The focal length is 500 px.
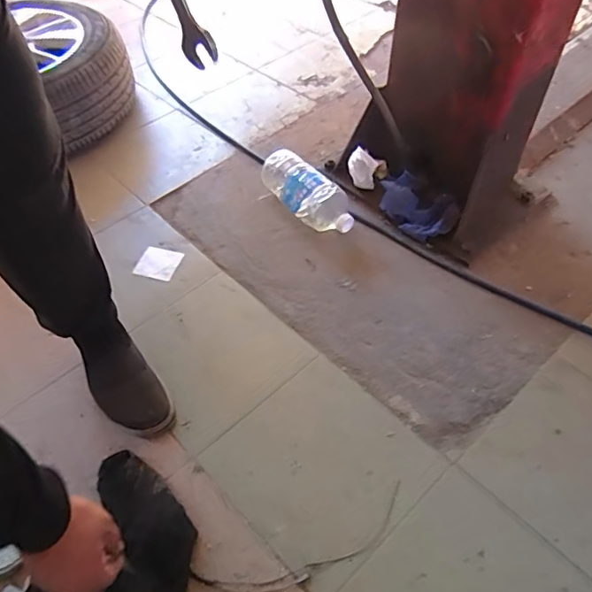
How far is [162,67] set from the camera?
5.833 feet

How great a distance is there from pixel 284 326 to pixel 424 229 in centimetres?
37.9

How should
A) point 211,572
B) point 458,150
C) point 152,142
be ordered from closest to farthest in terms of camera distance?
point 211,572 → point 458,150 → point 152,142

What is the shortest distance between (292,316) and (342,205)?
27.7cm

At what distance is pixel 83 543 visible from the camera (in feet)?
1.698

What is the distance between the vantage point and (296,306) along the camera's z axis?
102.1cm

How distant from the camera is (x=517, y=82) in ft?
2.998

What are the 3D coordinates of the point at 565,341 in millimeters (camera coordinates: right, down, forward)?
(510, 87, 947)

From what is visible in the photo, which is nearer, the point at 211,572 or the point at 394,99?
the point at 211,572

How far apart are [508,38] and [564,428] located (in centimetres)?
66.6

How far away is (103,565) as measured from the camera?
534mm

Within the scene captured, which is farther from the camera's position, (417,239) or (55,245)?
(417,239)

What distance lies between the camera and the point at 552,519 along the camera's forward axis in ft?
2.439

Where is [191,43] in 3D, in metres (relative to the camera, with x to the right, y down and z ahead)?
(-0.118, -0.284, 0.580)

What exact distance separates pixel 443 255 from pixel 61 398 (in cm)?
80.6

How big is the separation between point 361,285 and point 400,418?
0.299 m

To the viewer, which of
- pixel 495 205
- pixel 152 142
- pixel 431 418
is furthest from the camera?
pixel 152 142

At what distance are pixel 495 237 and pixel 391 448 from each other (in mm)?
553

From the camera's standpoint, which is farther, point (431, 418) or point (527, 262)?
point (527, 262)

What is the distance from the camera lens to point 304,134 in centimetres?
138.7

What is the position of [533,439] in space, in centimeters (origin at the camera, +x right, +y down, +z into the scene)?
(39.6, 24.1, 82.8)

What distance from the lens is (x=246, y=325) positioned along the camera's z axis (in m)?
0.992

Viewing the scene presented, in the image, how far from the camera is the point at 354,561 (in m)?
0.718
